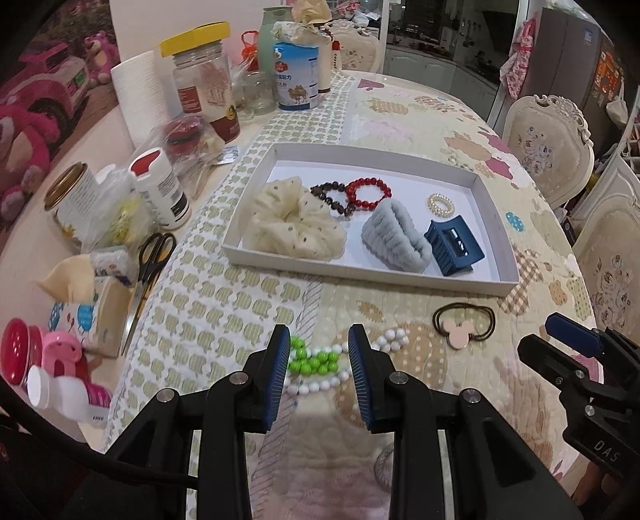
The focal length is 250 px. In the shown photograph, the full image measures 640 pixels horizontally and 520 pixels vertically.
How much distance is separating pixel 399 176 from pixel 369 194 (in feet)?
0.24

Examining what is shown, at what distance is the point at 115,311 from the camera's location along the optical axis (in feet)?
0.68

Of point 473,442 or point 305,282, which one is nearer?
point 473,442

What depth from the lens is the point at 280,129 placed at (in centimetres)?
43.1

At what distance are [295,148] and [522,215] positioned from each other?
1.349 feet

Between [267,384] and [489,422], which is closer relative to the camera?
[489,422]

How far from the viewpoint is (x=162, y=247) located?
0.28m

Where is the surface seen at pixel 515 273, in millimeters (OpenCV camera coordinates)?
(230, 5, 224)

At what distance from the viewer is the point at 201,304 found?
0.772 feet

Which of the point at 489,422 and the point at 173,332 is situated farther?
the point at 173,332

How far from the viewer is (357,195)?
1.044 feet

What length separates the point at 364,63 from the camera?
1.07 meters

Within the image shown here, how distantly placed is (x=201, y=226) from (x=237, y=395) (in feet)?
0.91

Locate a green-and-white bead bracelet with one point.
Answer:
[320,358]

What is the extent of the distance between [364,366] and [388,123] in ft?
1.73

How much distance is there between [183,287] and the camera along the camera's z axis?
9.53 inches

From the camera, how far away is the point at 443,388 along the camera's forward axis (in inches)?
7.55

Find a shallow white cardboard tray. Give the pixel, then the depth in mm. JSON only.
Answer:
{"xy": [359, 151], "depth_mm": 337}

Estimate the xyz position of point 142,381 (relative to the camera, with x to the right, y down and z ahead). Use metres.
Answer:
(-0.185, 0.117, 0.186)

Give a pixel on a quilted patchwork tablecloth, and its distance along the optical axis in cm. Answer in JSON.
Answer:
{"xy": [224, 297], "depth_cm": 24.2}
